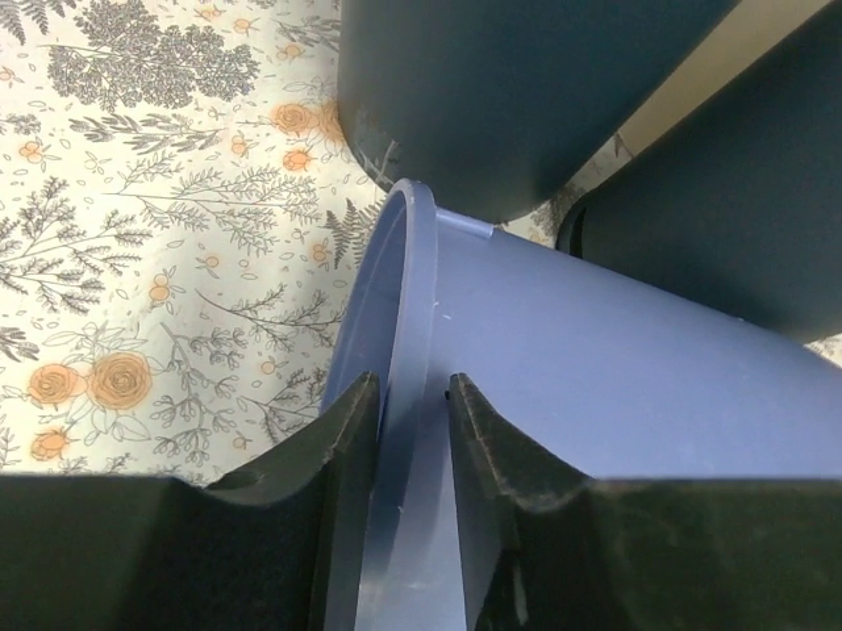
the container at (636, 381) ahead of fingertips along the tool axis = 1.1cm
the container at (636, 381) L-R distance from jaws = right 7.4cm
